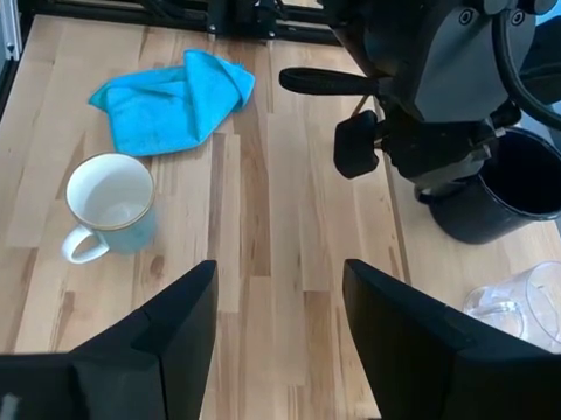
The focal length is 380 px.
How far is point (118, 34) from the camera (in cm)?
67.3
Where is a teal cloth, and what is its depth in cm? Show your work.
Position in the image: (167, 105)
Edges: (111, 129), (252, 75)
Span in pixels = sqrt((252 - 111)**2 + (129 - 75)**2) = 151 px
Physical span ~ 24.5 cm
Depth = focal length * physical span / span in pixels = 380 * 24.5 / 151 = 61.7 cm
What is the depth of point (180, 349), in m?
0.068
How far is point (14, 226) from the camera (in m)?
0.504
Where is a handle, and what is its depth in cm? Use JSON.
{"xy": [80, 233], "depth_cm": 41.0}
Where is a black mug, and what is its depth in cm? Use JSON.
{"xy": [520, 191], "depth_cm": 39.6}
